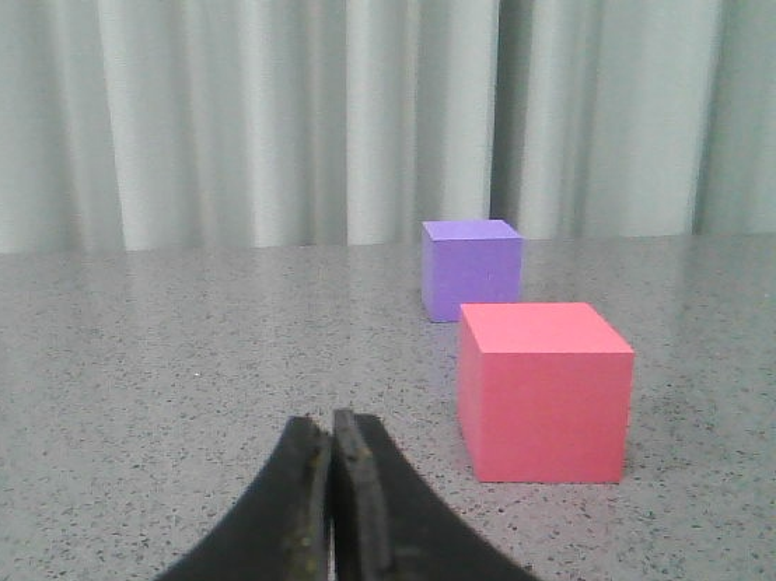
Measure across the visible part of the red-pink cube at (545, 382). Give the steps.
Actual span ~ 8.0 cm
Endpoints: (543, 480), (547, 304)
Span in pixels = sqrt((547 - 543)**2 + (480 - 304)**2) = 176 px
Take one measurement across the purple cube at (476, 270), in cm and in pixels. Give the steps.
Actual span ~ 6.8 cm
Endpoints: (422, 270), (520, 270)
Span in pixels = 520 - 422 = 98 px
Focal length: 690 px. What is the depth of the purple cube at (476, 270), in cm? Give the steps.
Depth = focal length * actual span / span in pixels = 690 * 6.8 / 98 = 47.9 cm
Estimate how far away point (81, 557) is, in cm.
25.7
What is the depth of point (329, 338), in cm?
46.2
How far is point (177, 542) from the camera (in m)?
0.26
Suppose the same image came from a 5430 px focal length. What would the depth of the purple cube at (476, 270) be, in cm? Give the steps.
Depth = focal length * actual span / span in pixels = 5430 * 6.8 / 98 = 376.8 cm
